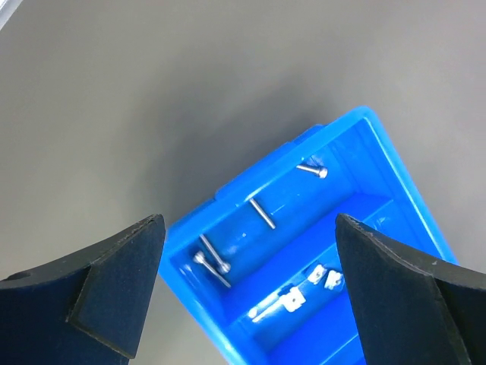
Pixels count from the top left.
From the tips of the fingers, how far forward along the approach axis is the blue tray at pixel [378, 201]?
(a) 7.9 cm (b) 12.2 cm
a
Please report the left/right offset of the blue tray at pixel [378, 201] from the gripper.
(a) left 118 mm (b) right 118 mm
b
